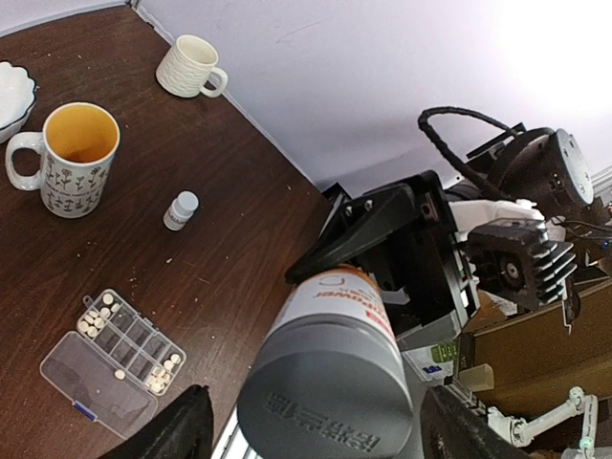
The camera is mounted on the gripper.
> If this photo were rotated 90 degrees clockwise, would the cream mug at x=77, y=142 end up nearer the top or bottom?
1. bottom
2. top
2
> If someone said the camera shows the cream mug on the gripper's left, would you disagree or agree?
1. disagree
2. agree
2
